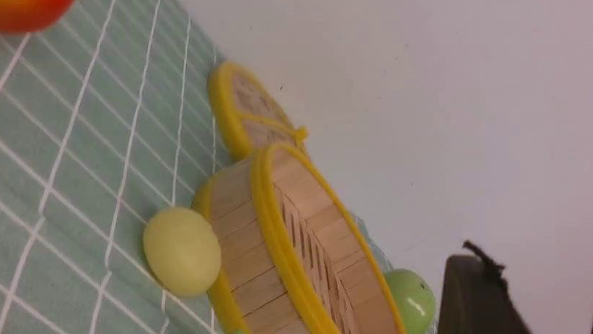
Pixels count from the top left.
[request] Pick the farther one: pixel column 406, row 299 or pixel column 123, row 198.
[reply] pixel column 406, row 299
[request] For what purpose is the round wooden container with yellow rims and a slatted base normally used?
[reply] Steaming food
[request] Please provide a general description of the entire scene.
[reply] A toy-like bamboo steamer with yellow rims rests on a green surface patterned with white grid lines, with its lid beyond it and a pale yellow, rounded item beside it. A red-orange object is partly visible at the upper left, and a round green object appears at the right near a dark gripper part. The background is a plain, pale wall, and the view is tilted.
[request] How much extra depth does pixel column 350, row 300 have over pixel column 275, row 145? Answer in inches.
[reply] 3.5
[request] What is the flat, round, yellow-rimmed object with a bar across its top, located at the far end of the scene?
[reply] A steamer lid
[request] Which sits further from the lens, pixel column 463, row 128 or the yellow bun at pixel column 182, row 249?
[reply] pixel column 463, row 128
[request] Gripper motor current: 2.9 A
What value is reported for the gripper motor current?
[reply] 2.9 A
